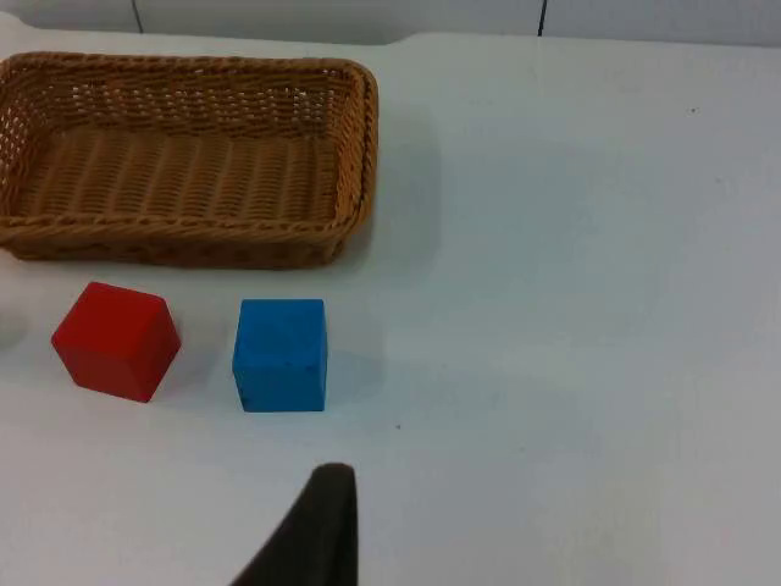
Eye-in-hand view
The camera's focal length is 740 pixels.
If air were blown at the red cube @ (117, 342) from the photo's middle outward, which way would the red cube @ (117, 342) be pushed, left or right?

left

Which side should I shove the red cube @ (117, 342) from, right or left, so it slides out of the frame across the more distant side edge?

left

